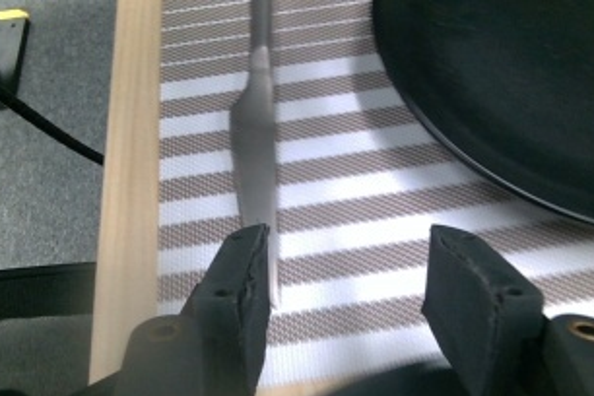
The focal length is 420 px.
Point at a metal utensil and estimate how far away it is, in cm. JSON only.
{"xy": [253, 107], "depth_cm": 20.0}
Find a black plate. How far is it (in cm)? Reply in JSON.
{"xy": [565, 92], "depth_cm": 18.8}
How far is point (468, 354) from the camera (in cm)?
8.1
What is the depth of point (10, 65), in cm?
106.5
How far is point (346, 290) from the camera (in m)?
0.17
